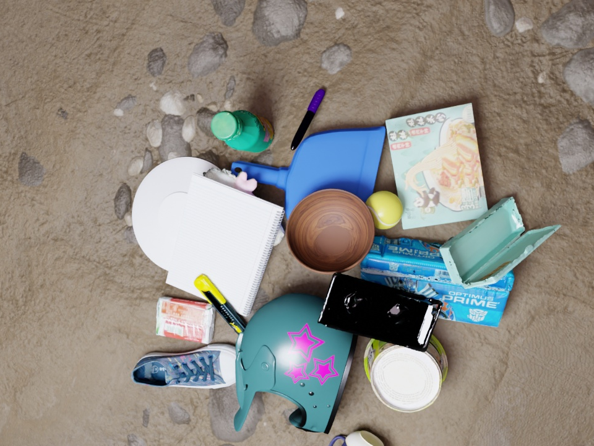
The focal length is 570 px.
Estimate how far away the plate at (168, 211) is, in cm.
109.6
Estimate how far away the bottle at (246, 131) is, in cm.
96.8
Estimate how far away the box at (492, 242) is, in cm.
88.8
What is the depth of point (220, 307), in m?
1.082
